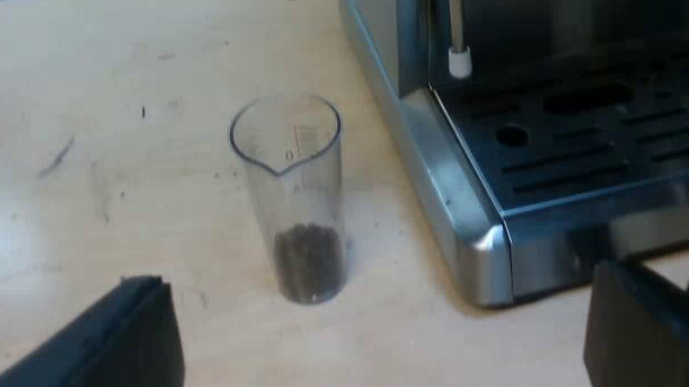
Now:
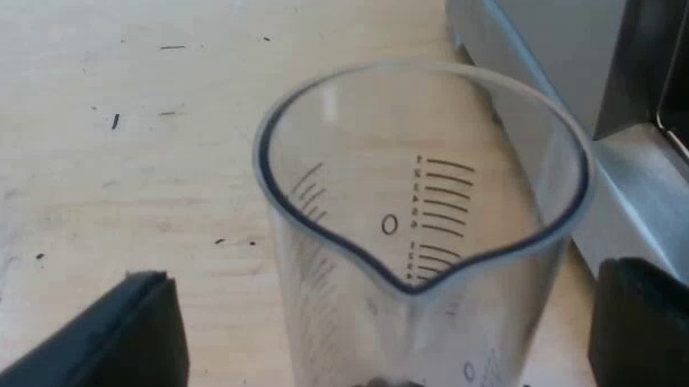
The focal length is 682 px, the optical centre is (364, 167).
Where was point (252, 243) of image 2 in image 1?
[234, 174]
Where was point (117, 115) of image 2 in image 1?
[143, 108]
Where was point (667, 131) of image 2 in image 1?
[433, 90]
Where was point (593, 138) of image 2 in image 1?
[399, 98]
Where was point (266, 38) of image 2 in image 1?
[226, 43]
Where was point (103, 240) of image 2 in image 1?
[153, 182]
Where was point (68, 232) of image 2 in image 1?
[133, 181]
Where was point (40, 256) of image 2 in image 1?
[122, 194]
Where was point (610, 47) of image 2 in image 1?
[397, 55]
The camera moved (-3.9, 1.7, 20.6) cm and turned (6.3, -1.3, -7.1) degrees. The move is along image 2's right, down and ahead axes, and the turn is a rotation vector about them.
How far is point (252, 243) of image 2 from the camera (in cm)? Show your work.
Same point in image 1: (234, 174)
Lens distortion: small
With the camera's turn undone = (234, 174) rotated by (-6.3, 1.3, 7.1) degrees = (245, 234)
Parallax in y = 234 − 243 = -9 px, too small to triangulate
Depth by eye ≈ 24.9 cm
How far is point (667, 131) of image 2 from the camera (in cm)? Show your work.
Same point in image 1: (433, 90)
Lens distortion: small
With the camera's turn undone = (433, 90) rotated by (-6.3, 1.3, 7.1) degrees = (453, 175)
Parallax in x = 453 − 667 = -214 px
Pixels from centre = 453 − 364 = 89 px
Depth = (focal length × move right − pixels from centre × move ahead) ÷ parallax = (682 × (-3.9) − 89 × 20.6) ÷ (-214) = (-2659.8 − 1833.4) ÷ (-214) = -4493.2 ÷ (-214) = 21.0 cm
